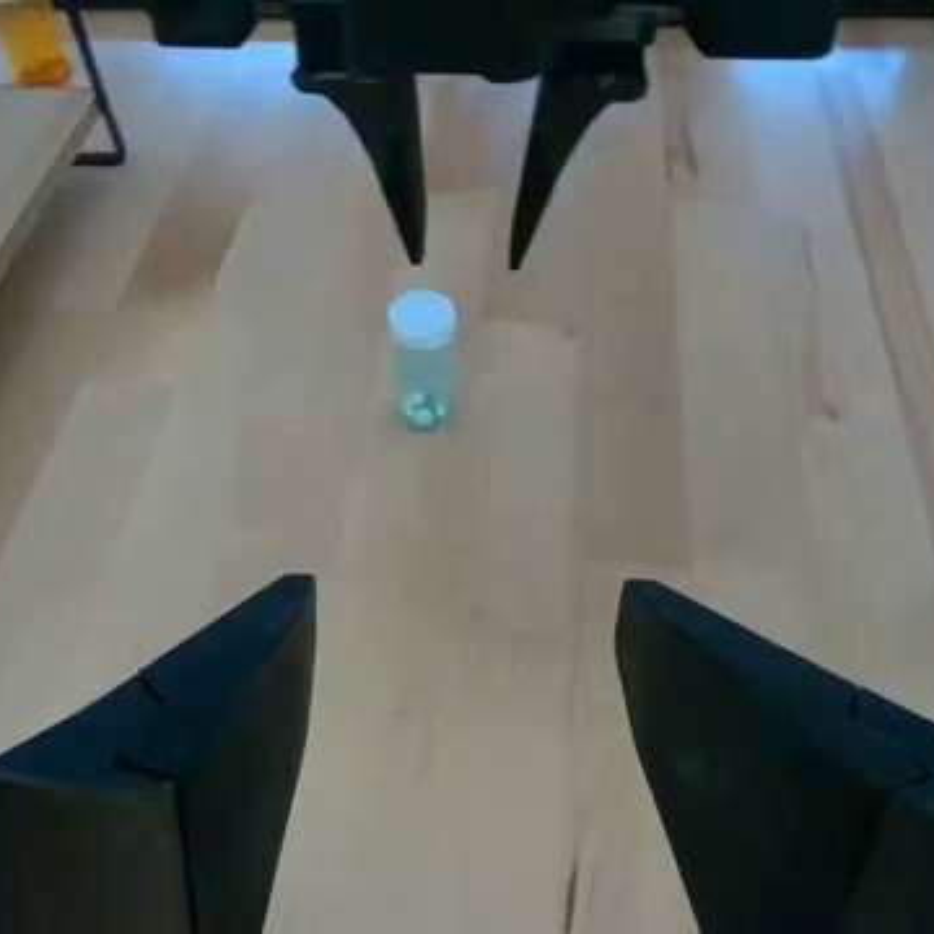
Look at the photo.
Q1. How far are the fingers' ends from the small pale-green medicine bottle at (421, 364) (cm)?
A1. Close to 23.6 cm.

